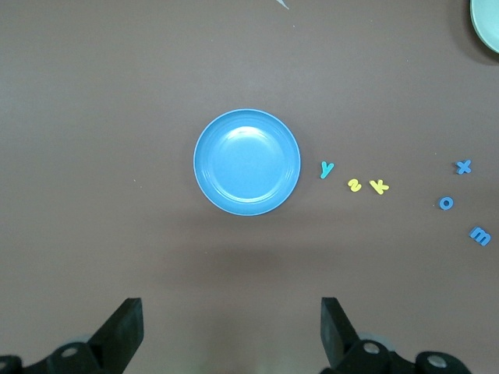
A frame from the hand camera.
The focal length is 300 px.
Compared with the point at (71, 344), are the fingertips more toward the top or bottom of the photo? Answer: top
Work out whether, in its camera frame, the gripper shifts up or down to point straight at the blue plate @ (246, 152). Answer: up
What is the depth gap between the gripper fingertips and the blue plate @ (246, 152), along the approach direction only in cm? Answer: 41.7cm
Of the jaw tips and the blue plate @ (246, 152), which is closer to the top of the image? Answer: the blue plate @ (246, 152)
